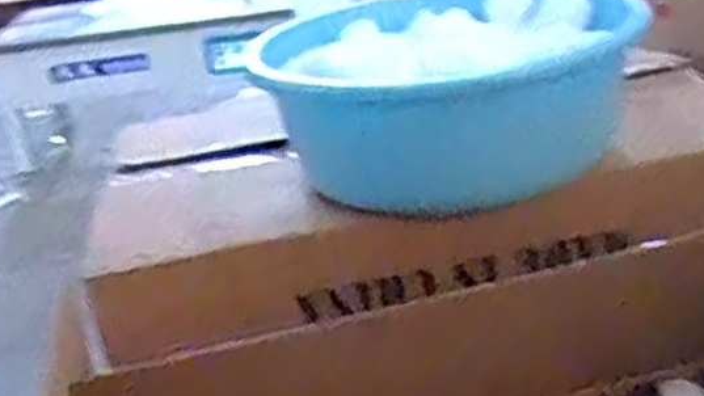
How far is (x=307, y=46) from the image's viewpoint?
88.6 centimetres

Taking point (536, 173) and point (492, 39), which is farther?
point (492, 39)

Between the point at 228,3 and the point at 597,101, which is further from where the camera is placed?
the point at 228,3

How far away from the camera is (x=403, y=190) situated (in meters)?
0.799

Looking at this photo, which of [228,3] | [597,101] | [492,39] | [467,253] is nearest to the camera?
[597,101]

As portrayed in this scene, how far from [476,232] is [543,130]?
115 mm

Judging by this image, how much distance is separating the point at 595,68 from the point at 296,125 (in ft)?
0.812

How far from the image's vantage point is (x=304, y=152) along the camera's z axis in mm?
815

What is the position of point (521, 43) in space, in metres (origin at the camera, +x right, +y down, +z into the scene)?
(0.163, -0.148, 0.915)

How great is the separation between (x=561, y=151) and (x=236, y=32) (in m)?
1.764

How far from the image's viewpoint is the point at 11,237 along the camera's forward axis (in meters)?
2.426

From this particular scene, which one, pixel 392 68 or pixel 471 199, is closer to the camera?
pixel 471 199

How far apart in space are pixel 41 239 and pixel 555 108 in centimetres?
194.7

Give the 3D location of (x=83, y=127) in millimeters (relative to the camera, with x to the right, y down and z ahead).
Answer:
(-774, -202, 2794)

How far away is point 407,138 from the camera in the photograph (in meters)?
0.765

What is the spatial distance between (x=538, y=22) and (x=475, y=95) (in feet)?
0.716

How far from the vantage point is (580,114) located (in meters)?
0.747

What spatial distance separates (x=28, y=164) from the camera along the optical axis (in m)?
2.546

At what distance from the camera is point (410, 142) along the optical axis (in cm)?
76.5

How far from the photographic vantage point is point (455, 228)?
813 millimetres

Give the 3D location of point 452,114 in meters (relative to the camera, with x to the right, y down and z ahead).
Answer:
(0.078, -0.064, 0.733)

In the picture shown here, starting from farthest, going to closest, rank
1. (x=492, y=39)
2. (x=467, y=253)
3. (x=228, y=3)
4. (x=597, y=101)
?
(x=228, y=3) > (x=492, y=39) > (x=467, y=253) > (x=597, y=101)

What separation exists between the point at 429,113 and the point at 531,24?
22.9 cm
